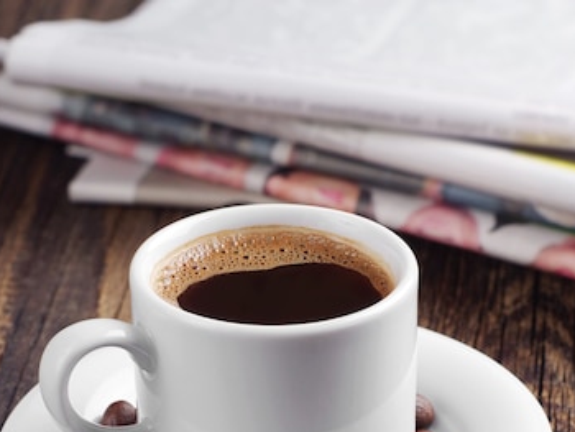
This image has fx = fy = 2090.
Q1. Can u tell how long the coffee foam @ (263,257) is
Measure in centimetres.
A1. about 4.8 cm

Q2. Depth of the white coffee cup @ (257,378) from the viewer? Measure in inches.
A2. about 16.9 in

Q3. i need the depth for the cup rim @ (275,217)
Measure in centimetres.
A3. about 47.0 cm

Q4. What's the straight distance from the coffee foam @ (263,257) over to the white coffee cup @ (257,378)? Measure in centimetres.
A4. about 4.7 cm

